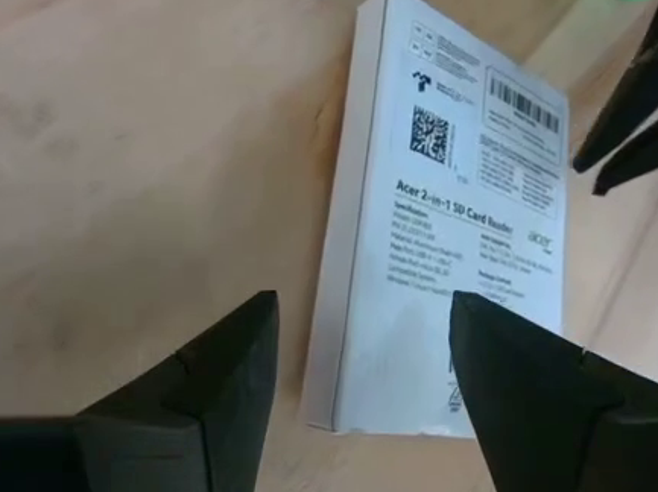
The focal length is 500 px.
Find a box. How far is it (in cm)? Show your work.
Pixel: (446, 225)
Edges: (421, 433), (477, 38)
Size in the image = √((477 - 421)² + (433 - 38)²) = 399 px
Physical size ≈ 11.4 cm
Depth = focal length · physical size / size in the image = 500 · 11.4 / 399 = 14.3 cm
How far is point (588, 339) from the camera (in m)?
0.193
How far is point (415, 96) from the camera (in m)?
0.133
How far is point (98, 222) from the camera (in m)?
0.106
